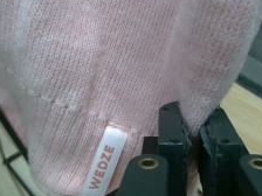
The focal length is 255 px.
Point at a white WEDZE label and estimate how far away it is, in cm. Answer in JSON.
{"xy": [106, 165], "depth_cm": 14.3}
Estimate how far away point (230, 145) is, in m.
0.08
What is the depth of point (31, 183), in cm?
25.9
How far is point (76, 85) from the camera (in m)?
0.13
